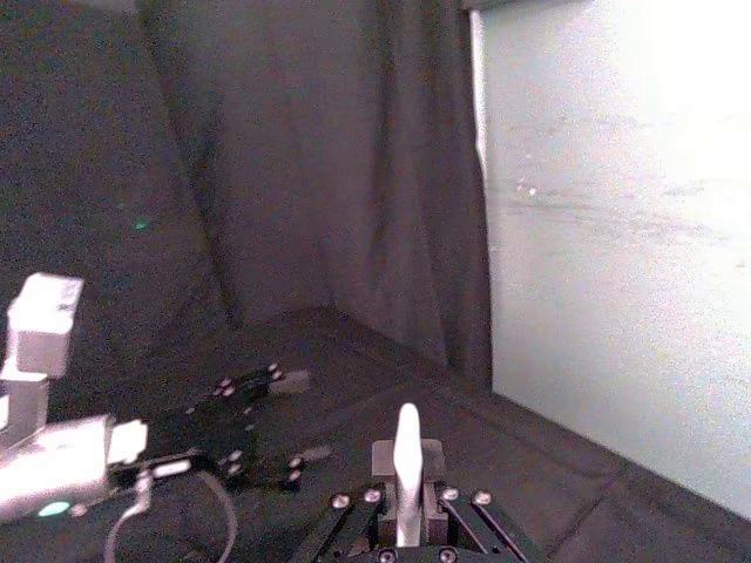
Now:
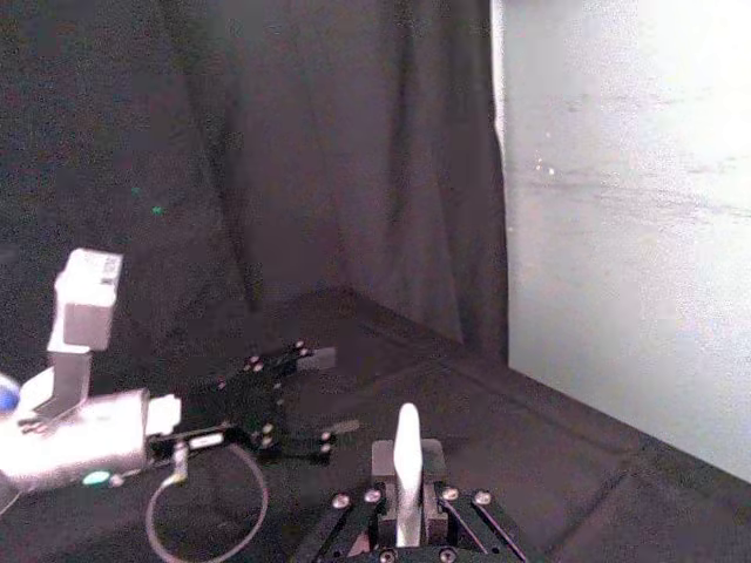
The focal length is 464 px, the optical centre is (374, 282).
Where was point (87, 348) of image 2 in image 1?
[43, 376]
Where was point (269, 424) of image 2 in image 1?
[237, 450]
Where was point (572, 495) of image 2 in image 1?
[550, 521]
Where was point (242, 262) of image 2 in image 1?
[222, 279]
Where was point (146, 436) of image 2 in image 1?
[108, 465]
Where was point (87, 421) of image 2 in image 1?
[46, 450]
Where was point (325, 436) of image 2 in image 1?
[295, 463]
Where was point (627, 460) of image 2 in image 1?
[605, 484]
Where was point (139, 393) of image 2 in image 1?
[102, 419]
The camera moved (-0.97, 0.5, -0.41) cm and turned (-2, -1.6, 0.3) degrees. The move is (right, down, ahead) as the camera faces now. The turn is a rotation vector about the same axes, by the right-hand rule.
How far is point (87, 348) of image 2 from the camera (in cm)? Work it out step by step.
In image 1: (43, 376)
Lens distortion: small
Without the rotation = (43, 376) rotated by (2, 1.6, -0.3) degrees = (65, 359)
Parallax in x = 65 − 87 = -22 px
Pixels from centre = 65 − 374 = -309 px
Depth = (focal length × move right − pixels from centre × move ahead) / parallax = (464 × (-0.97) − (-309) × (-0.41)) / (-22) = (-450.08 − 126.69) / (-22) = -576.77 / (-22) = 26.2 cm
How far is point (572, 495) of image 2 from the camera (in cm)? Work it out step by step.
In image 1: (550, 521)
Lens distortion: small
Without the rotation = (550, 521) rotated by (2, 1.6, -0.3) degrees = (563, 502)
Parallax in x = 563 − 572 = -9 px, too small to triangulate
Depth by eye ≈ 38.7 cm
